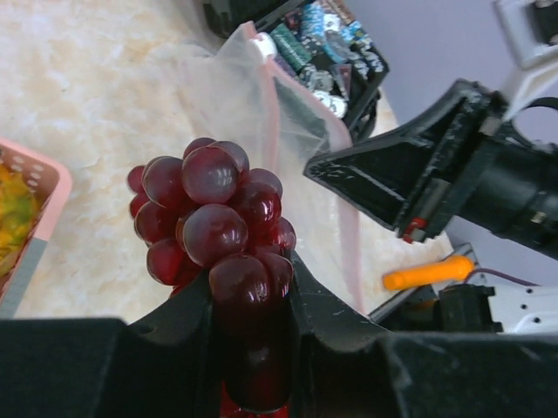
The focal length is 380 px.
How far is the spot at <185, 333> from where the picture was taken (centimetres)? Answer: Estimated at 7.1 centimetres.
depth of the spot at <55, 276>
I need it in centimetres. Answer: The depth is 34.1 centimetres.
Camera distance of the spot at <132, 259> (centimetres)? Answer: Maybe 39.2 centimetres.
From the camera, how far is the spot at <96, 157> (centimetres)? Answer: About 39.9 centimetres.
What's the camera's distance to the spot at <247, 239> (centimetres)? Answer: Roughly 12.8 centimetres.
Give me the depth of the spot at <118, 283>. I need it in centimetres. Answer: The camera is 37.5 centimetres from the spot at <118, 283>.
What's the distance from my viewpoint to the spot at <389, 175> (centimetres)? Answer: 26.2 centimetres from the camera.
